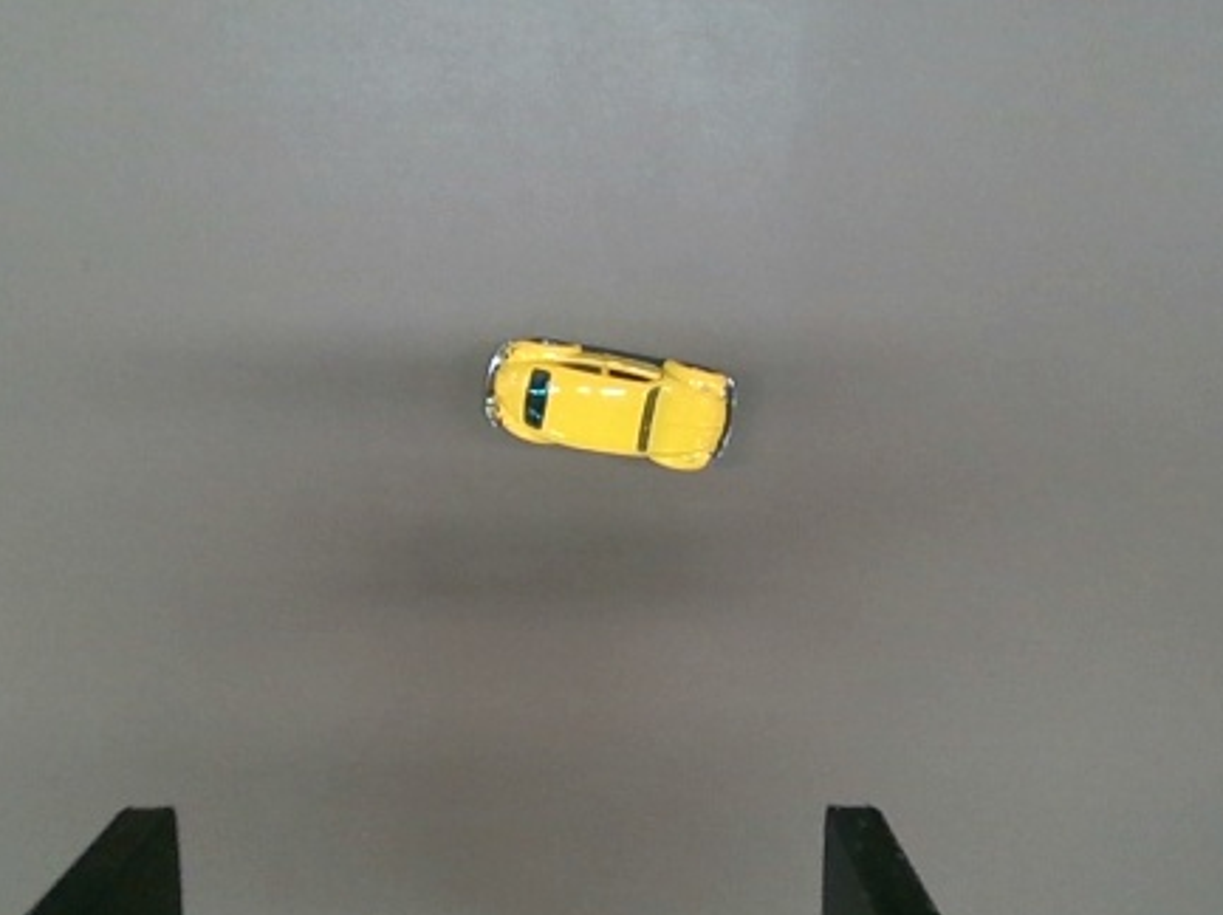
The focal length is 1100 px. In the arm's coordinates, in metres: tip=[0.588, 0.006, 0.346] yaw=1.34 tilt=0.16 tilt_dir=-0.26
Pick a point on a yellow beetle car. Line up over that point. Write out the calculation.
Yellow beetle car: pixel (580, 396)
Where the gripper would land: (553, 372)
Gap right in the picture ~ 0.012 m
Gap up in the picture ~ -0.011 m
Picture right, in the arm's axes = (cos(yaw), sin(yaw)) = (cos(1.34), sin(1.34)) = (0.229, 0.973)
Picture up, in the arm's axes = (-sin(yaw), cos(yaw)) = (-0.973, 0.229)
Move = gap right * picture right + gap up * picture up = 0.012 * (0.229, 0.973) + (-0.011) * (-0.973, 0.229) = (0.013, 0.009) m
New position = tip + move = (0.588, 0.006) + (0.013, 0.009) = (0.601, 0.015) m
Distance to move = sqrt(0.013**2 + 0.009**2) = 0.016 m
Lined up to begin with (within 0.02 m)? 0.016 < 0.02, so yes
